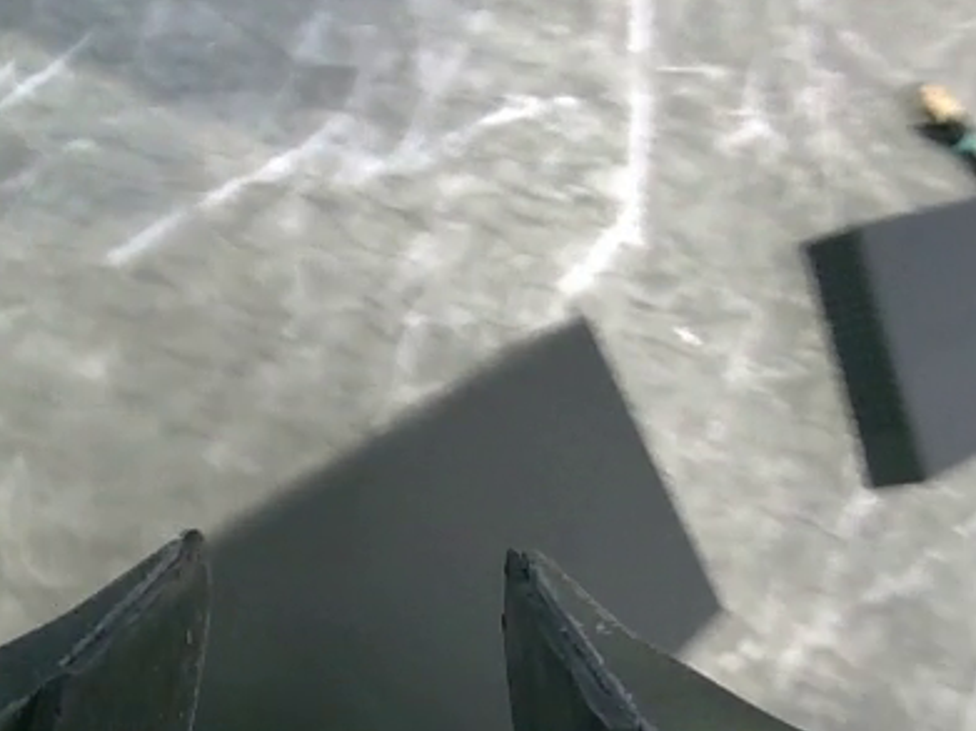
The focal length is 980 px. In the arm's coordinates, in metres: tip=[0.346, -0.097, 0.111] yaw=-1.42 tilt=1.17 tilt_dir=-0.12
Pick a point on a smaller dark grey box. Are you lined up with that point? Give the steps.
Smaller dark grey box: at (959, 343)
Going straight down, the gripper lands at: (150, 596)
Error right in the image ≈ 0.304 m
Error up in the image ≈ 0.110 m
Image right, in the arm's axes = (cos(yaw), sin(yaw)) = (cos(-1.42), sin(-1.42)) = (0.150, -0.989)
Image up, in the arm's axes = (-sin(yaw), cos(yaw)) = (0.989, 0.150)
Move = error right * image right + error up * image up = 0.304 * (0.150, -0.989) + 0.110 * (0.989, 0.150) = (0.154, -0.284) m
Target = tip + move = (0.346, -0.097) + (0.154, -0.284) = (0.500, -0.381) m
Distance to move = sqrt(0.154^2 + (-0.284)^2) = 0.323 m
Lined up (within 0.02 m)? 0.323 >= 0.02, so no
